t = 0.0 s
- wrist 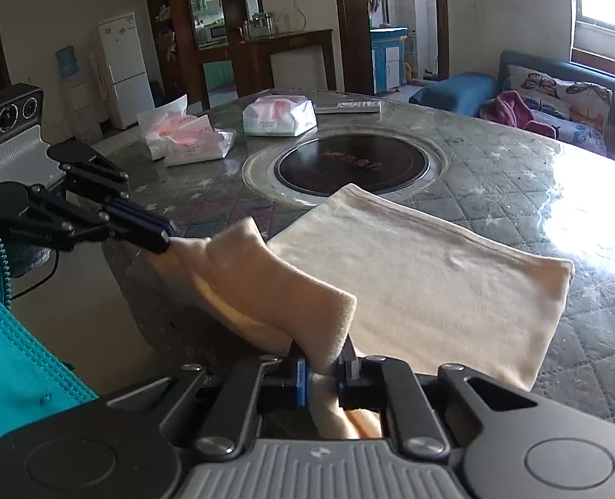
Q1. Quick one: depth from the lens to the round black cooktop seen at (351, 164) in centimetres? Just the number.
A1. 53.0

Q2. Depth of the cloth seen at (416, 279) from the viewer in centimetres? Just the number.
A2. 30.7

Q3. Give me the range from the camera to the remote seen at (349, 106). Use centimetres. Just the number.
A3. 72.9

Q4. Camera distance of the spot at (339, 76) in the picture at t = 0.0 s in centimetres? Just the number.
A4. 248.7

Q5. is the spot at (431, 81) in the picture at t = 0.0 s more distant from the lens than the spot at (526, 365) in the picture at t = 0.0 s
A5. yes

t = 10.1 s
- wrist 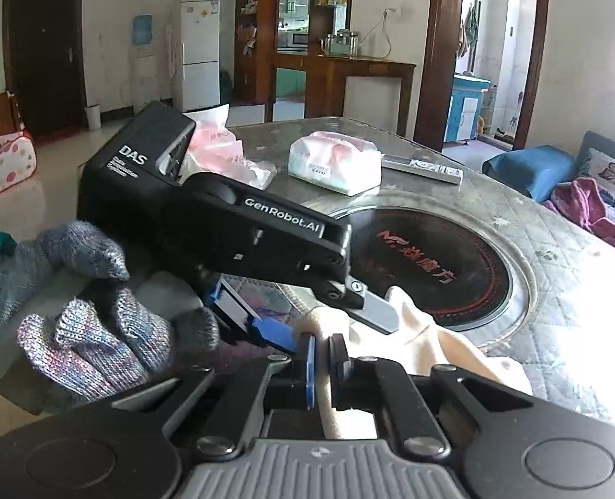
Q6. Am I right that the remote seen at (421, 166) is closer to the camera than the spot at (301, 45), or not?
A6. yes

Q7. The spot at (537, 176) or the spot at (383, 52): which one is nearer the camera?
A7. spot at (537, 176)

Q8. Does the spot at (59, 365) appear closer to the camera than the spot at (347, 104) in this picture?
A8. yes

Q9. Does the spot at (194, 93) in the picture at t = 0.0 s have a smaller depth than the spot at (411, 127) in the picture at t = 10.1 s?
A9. no

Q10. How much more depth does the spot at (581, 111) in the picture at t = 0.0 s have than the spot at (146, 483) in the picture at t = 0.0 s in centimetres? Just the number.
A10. 122.1

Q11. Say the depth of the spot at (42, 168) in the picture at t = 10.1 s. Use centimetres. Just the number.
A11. 254.9

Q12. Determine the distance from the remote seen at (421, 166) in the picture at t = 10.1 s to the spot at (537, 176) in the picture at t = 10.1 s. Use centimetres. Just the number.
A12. 83.9

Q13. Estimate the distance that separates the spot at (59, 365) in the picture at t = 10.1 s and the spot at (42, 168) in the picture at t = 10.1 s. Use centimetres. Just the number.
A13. 348.0

